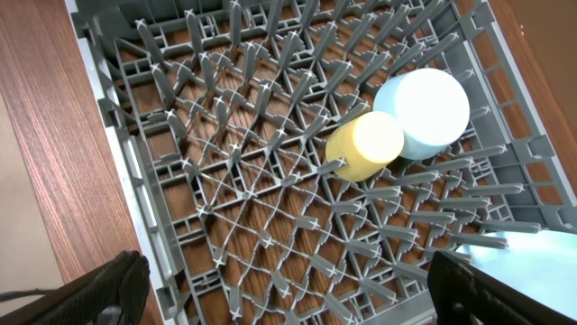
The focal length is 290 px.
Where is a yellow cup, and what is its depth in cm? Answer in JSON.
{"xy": [366, 143], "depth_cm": 30.8}
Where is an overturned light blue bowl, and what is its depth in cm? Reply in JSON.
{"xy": [428, 110], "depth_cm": 34.7}
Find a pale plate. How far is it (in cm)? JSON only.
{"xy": [536, 257], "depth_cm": 35.8}
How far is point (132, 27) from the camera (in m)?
0.379
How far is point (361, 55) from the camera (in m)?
0.437
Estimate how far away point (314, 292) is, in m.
0.373
